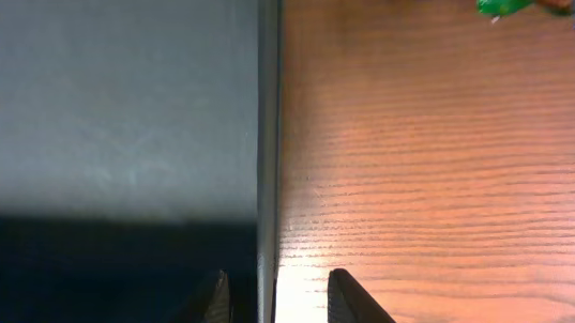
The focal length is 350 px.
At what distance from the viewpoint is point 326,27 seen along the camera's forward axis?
16.9cm

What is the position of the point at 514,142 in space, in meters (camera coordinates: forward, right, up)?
(0.183, 0.117, 0.010)

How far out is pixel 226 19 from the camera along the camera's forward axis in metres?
0.167

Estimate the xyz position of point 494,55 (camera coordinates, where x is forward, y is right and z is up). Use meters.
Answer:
(0.172, 0.100, 0.052)

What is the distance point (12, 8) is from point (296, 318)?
0.739ft

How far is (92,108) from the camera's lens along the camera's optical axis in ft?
0.584

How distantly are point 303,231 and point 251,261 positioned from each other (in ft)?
0.116

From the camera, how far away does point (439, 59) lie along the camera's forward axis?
17.3cm

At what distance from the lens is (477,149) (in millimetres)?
184

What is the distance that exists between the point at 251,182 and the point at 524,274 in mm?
165

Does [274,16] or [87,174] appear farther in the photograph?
[87,174]

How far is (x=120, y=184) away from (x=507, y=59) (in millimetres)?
209

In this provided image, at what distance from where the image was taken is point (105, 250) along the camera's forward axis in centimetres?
19.8

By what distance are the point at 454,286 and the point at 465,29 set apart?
140 mm

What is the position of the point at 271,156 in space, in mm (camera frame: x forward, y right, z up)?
(185, -9, 2)

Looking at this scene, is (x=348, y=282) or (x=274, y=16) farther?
(x=274, y=16)

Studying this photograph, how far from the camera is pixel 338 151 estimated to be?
18.4 cm

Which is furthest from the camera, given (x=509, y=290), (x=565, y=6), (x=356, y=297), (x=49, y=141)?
(x=509, y=290)

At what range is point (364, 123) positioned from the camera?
18.1 cm

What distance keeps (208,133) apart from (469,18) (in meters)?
0.139

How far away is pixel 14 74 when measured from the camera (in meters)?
0.174

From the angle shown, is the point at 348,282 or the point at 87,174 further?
the point at 87,174

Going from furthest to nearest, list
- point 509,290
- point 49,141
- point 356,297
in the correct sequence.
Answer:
1. point 509,290
2. point 49,141
3. point 356,297
